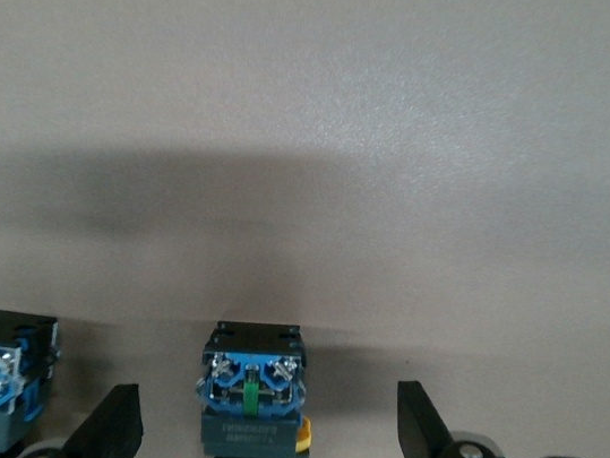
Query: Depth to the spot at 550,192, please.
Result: Around 0.173 m.
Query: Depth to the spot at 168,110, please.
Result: Around 0.164 m.
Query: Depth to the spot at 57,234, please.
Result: Around 0.171 m.
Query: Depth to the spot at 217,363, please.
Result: Around 0.153 m.
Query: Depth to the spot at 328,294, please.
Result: Around 0.178 m.
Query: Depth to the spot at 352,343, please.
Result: Around 0.181 m.
